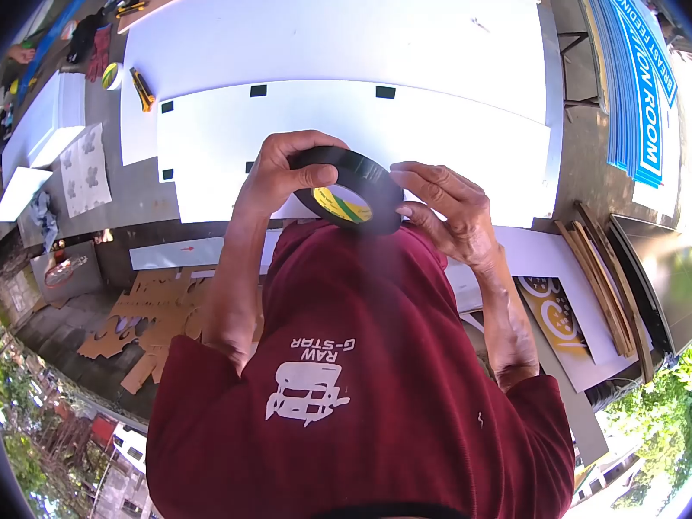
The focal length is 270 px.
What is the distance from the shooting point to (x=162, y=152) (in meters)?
0.473

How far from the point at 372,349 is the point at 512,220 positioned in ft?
1.629

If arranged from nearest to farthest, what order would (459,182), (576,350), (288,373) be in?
(288,373)
(459,182)
(576,350)

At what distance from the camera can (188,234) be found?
1380 mm

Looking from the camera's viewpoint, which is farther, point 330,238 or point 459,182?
point 330,238

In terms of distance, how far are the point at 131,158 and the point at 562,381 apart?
1.563 metres

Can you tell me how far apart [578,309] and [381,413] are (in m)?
1.393

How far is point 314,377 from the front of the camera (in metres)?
0.199

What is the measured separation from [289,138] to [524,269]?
4.714ft

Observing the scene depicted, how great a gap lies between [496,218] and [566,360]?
83.6 cm

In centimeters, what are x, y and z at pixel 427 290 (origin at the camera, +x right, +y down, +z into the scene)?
(9.8, 3.8, 31.1)

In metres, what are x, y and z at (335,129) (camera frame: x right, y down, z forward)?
(-0.020, -0.234, 0.440)

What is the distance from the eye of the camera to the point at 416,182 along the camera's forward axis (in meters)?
0.242

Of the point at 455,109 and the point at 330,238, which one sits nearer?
the point at 330,238

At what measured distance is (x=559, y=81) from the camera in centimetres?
35.4

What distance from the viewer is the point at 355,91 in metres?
0.424

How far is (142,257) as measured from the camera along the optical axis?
1.484 meters

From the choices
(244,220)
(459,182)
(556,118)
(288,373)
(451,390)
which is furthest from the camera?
(556,118)

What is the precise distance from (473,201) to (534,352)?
27.1cm

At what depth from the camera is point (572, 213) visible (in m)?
1.201

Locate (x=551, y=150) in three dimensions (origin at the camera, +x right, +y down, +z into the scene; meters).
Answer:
(0.471, -0.257, 0.437)

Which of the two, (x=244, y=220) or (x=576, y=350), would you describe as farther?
(x=576, y=350)

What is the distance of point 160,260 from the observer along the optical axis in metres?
1.494
